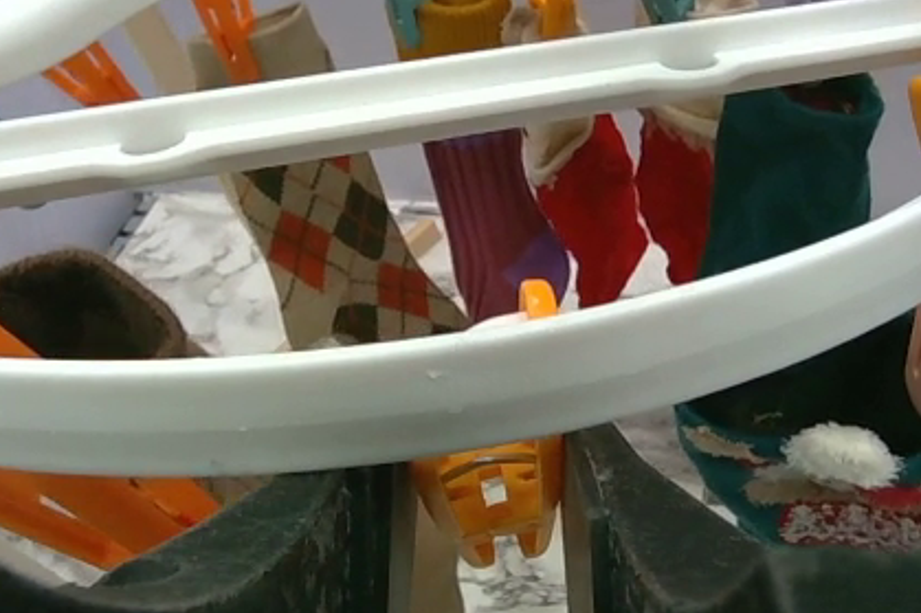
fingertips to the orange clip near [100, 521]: 6.6cm.
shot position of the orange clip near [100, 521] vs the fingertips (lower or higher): Lower.
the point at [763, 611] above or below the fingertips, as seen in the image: Below.
